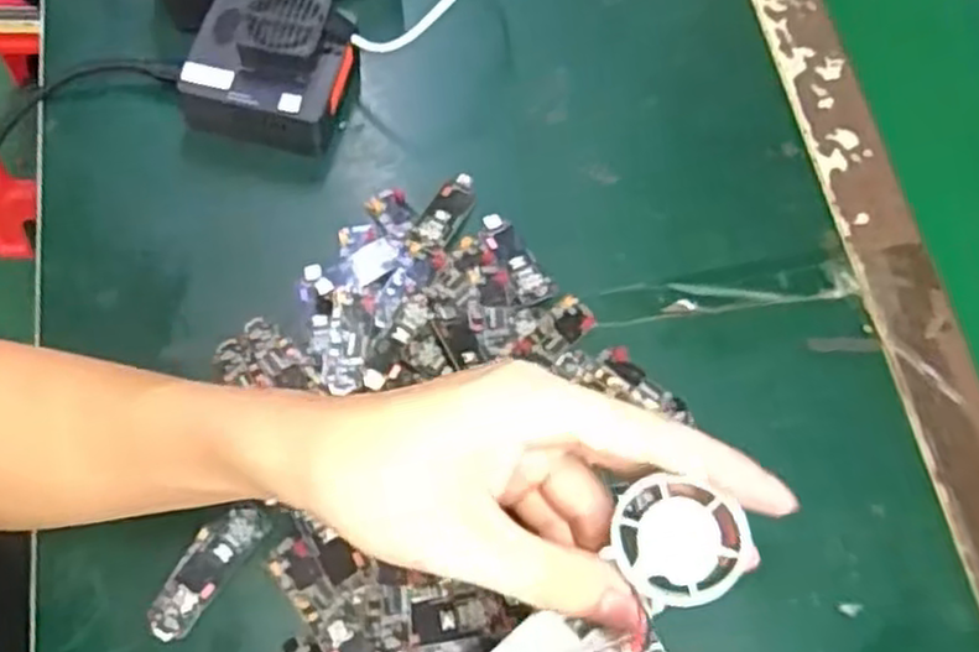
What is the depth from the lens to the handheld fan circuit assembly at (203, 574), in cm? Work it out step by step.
Edge pixels: (257, 506), (151, 633)
Physical size parallel to the image plane ≈ 7.2 cm
Apparent size = √((257 - 151)² + (633 - 506)²) = 165 px
Focal length ≈ 890 px
Depth = focal length × physical size / apparent size = 890 × 7.2 / 165 = 38.8 cm
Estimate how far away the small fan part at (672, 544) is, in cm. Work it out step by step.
Edge pixels: (632, 482), (720, 599)
Physical size parallel to the image plane ≈ 4.5 cm
Apparent size = √((720 - 632)² + (599 - 482)²) = 146 px
Depth = focal length × physical size / apparent size = 890 × 4.5 / 146 = 27.4 cm
